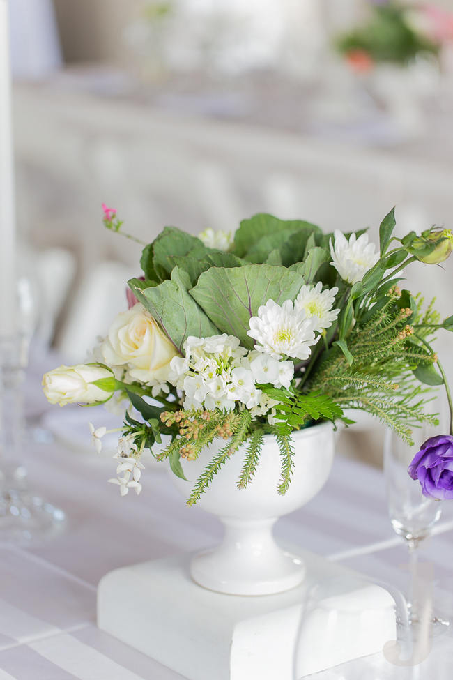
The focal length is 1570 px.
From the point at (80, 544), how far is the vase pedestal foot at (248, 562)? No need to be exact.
about 0.3 meters
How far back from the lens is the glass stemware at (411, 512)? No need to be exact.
about 1.4 meters
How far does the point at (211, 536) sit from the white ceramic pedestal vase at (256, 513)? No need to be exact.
about 0.3 meters
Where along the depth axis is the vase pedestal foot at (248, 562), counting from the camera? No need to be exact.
about 1.3 meters
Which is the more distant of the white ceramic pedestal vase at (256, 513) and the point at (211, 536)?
the point at (211, 536)
